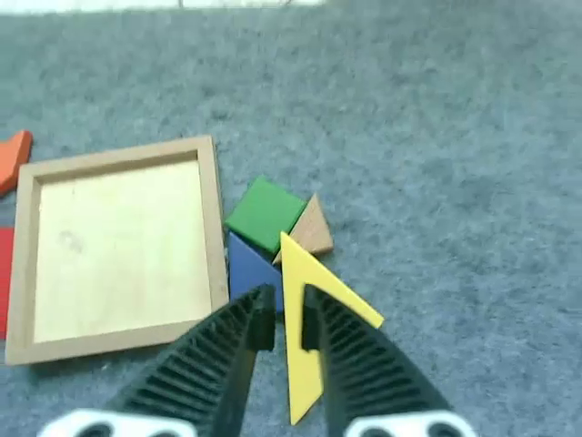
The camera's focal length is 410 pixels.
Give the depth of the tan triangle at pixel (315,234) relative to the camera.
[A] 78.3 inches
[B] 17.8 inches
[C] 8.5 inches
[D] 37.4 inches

C

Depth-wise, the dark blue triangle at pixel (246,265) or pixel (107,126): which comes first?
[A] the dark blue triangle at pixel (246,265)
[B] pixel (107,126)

A

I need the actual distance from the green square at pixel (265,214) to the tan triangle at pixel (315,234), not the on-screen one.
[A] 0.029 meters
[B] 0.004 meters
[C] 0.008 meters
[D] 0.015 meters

A

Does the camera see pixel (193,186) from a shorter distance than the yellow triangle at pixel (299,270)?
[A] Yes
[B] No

B

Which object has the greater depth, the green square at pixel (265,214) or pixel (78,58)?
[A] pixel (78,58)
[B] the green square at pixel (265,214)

A

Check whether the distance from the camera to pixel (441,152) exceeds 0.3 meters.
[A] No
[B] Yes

A

